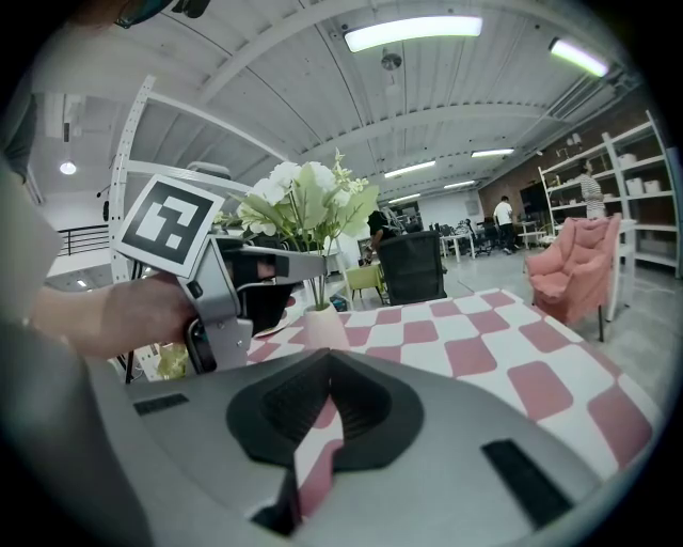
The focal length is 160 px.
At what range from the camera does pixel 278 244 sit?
1.160m

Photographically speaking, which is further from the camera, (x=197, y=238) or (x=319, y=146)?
(x=319, y=146)

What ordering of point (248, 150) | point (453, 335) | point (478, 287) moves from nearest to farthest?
1. point (453, 335)
2. point (248, 150)
3. point (478, 287)

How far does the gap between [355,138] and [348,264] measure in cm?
374.3

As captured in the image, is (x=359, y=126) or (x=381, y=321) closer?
(x=381, y=321)

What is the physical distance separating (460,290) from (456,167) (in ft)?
13.968

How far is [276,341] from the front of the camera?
0.407m

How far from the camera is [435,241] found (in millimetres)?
1044

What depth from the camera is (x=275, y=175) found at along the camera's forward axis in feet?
0.508

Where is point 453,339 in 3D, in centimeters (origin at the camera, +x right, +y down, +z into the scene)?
(20.8, 11.5, 22.8)

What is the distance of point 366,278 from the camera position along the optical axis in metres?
2.490

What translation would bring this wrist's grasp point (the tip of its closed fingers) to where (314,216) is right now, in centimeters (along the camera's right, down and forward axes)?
(-1.4, -11.7, 7.1)

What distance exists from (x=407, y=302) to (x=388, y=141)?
3.065m

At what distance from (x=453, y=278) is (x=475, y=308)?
10.456 feet

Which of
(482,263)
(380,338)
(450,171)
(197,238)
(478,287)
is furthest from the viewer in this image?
(450,171)

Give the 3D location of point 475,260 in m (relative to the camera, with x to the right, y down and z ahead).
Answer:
(3.803, -0.329, 3.461)

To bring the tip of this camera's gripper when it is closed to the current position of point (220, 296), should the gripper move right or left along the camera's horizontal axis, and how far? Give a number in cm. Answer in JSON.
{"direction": "left", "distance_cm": 6.8}

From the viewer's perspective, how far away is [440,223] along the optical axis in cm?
447.5

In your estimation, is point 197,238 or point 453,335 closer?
point 197,238

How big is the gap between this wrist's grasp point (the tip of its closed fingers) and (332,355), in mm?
11

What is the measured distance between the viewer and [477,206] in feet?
12.890

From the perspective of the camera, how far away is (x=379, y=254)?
49.66 inches

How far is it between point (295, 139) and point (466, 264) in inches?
179.97

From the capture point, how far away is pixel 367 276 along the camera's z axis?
248.2cm

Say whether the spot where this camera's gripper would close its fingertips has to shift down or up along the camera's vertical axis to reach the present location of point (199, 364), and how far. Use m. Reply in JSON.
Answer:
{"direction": "down", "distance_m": 0.021}

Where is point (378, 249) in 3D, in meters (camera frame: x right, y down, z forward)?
(0.362, -0.183, 1.243)

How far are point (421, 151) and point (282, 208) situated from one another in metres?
4.391
